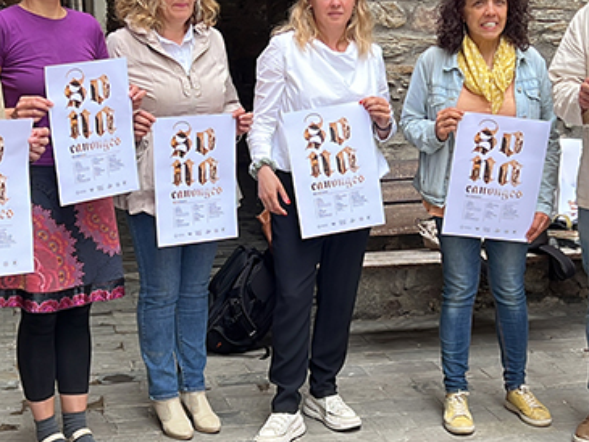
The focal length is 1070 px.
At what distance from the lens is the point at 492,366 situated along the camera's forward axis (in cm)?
468

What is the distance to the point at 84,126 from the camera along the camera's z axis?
10.9 feet

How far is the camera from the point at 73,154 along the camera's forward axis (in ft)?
10.8

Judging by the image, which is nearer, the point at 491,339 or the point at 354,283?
the point at 354,283

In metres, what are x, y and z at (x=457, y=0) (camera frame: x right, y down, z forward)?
(0.58, -0.79, 3.82)

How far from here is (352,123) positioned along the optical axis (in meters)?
3.69

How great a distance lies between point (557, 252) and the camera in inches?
188

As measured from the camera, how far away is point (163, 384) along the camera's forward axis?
12.8 ft

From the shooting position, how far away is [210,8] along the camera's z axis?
3.69 m

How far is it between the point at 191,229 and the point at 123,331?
1675 millimetres

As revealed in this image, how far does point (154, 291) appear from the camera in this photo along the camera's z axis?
3755 millimetres

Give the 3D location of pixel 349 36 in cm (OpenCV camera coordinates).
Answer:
(19, -64, 372)

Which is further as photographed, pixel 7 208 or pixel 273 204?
pixel 273 204

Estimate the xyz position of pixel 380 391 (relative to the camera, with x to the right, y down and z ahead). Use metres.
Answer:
(0.35, 0.69, 4.36)

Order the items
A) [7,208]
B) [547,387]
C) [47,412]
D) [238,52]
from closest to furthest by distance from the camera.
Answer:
[7,208]
[47,412]
[547,387]
[238,52]

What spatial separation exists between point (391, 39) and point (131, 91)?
1.99 meters

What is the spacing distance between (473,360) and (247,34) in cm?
640

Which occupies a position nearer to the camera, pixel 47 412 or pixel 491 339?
pixel 47 412

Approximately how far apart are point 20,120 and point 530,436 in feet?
6.98

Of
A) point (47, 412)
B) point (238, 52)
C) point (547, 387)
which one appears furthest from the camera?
point (238, 52)

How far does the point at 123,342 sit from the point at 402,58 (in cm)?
191

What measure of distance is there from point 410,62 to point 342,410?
1.99m

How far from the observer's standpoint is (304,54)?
3667mm
